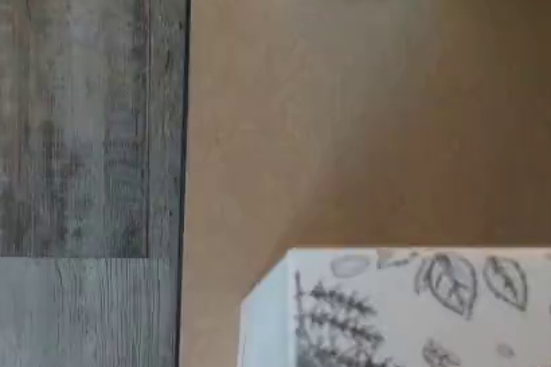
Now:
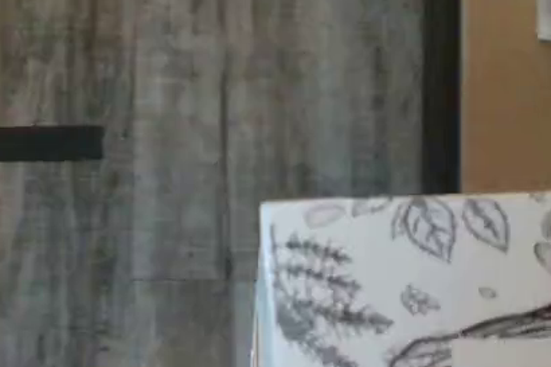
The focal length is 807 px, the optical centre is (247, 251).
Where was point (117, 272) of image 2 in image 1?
out of view
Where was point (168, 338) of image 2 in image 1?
out of view
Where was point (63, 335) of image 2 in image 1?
out of view
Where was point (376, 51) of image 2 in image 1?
out of view
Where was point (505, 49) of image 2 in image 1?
out of view
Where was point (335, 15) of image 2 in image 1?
out of view
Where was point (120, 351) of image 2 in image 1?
out of view
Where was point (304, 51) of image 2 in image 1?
out of view
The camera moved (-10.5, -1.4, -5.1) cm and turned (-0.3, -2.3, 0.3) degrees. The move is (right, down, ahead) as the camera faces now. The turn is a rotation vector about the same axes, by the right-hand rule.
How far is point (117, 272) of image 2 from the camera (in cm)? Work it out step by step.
Match in image 1: out of view, so can't triangulate
Estimated depth ≈ 41.7 cm
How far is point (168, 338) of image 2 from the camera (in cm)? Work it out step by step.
Match in image 1: out of view, so can't triangulate
Estimated depth ≈ 41.4 cm
